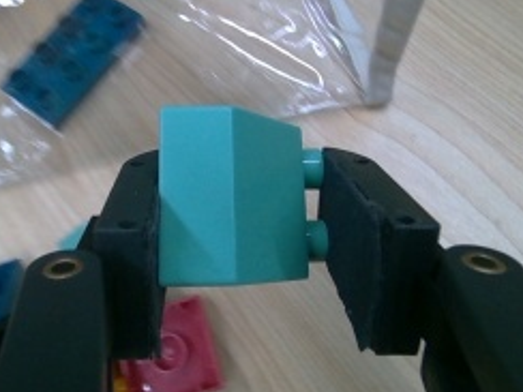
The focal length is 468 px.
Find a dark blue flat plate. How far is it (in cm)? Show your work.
Location: (73, 56)
Edges: (28, 108), (119, 2)
Size in the image = sqrt((119 - 28)**2 + (108 - 2)**2) = 140 px
Real size ~ 6.1 cm
Depth = focal length * real size / size in the image = 468 * 6.1 / 140 = 20.4 cm
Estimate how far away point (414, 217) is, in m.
0.073
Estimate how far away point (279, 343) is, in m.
0.168
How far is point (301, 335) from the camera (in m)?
0.169
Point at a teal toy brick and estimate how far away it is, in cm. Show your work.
Location: (232, 193)
Edges: (243, 110), (243, 283)
Size in the image = 283 - 110 = 173 px
Real size ~ 3.2 cm
Depth = focal length * real size / size in the image = 468 * 3.2 / 173 = 8.7 cm
